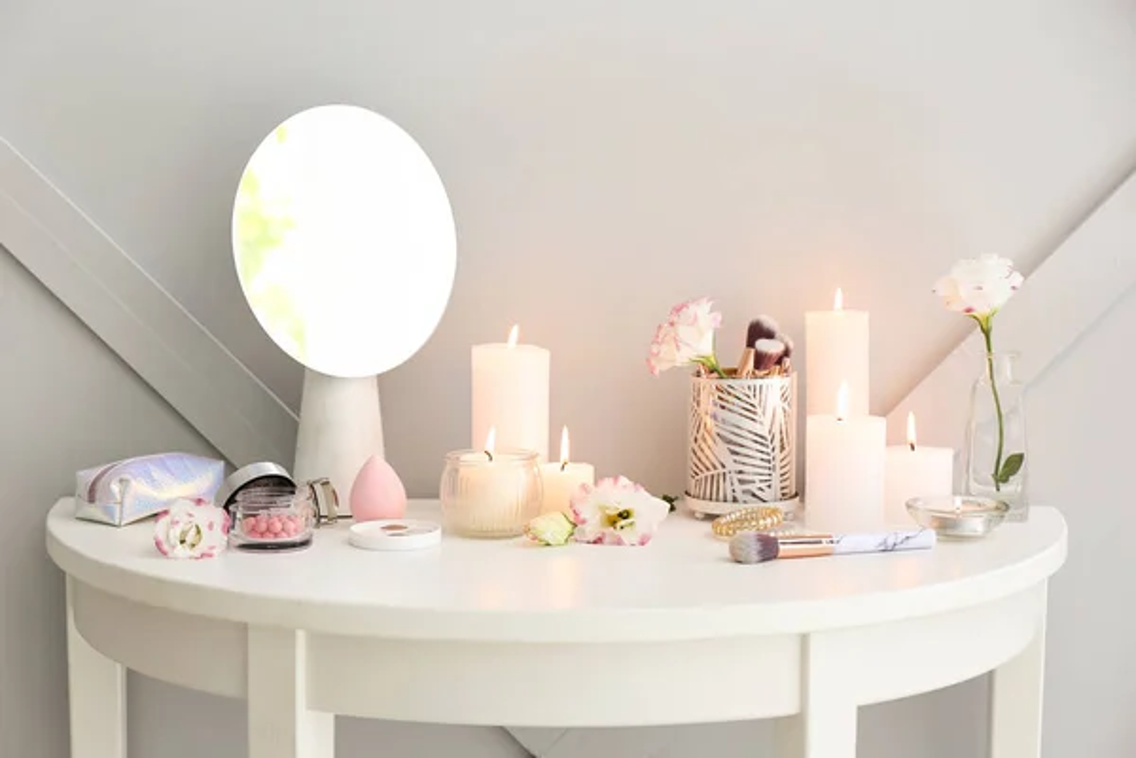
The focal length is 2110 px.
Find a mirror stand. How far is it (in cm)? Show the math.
Position in the image: (337, 431)
Opposite edges: (339, 514), (343, 378)
Span in pixels = sqrt((343 - 339)^2 + (514 - 378)^2) = 136 px
Actual span ≈ 12.9 cm
Depth = focal length * actual span / span in pixels = 2110 * 12.9 / 136 = 200.1 cm
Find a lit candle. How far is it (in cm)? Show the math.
Position in the image: (845, 469)
Opposite edges: (845, 531), (847, 383)
Span in pixels = sqrt((847 - 845)^2 + (531 - 383)^2) = 148 px
Actual span ≈ 13.2 cm
Depth = focal length * actual span / span in pixels = 2110 * 13.2 / 148 = 188.2 cm
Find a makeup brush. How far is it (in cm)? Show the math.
Position in the image: (824, 544)
Opposite edges: (729, 548), (934, 539)
Span in pixels = sqrt((934 - 729)^2 + (548 - 539)^2) = 205 px
Actual span ≈ 17.3 cm
Depth = focal length * actual span / span in pixels = 2110 * 17.3 / 205 = 178.1 cm
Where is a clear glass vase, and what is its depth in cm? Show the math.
Position in the image: (998, 436)
Opposite edges: (994, 353), (1010, 520)
Span in pixels = sqrt((1010 - 994)^2 + (520 - 353)^2) = 168 px
Actual span ≈ 15.6 cm
Depth = focal length * actual span / span in pixels = 2110 * 15.6 / 168 = 195.9 cm
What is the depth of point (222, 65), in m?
2.105
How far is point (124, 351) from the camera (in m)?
2.116
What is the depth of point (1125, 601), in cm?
210.2
